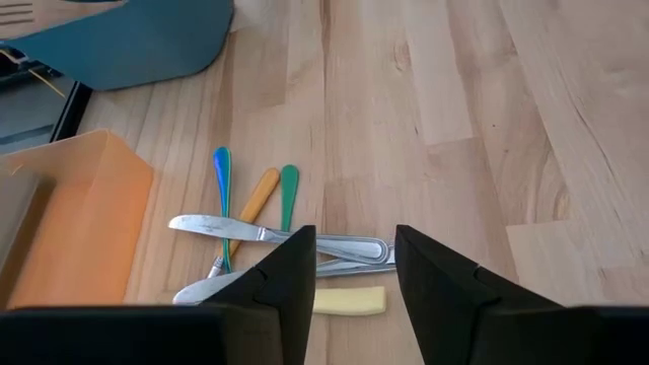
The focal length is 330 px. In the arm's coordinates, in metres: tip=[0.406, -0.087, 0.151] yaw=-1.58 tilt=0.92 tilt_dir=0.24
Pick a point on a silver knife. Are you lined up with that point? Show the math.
Silver knife: pixel (366, 249)
Where the gripper would land if lowered straight down: (408, 315)
Gap right in the picture ≈ -0.025 m
Gap up in the picture ≈ 0.049 m
Picture right, in the arm's axes = (cos(yaw), sin(yaw)) = (cos(-1.58), sin(-1.58)) = (-0.009, -1.000)
Picture up, in the arm's axes = (-sin(yaw), cos(yaw)) = (1.000, -0.009)
Move = gap right × picture right + gap up × picture up = -0.025 × (-0.009, -1.000) + 0.049 × (1.000, -0.009) = (0.049, 0.025) m
Target = tip + move = (0.406, -0.087) + (0.049, 0.025) = (0.455, -0.062) m
Distance to move = √(0.049² + 0.025²) = 0.055 m
Lined up (within 0.02 m)? 0.055 ≥ 0.02, so no
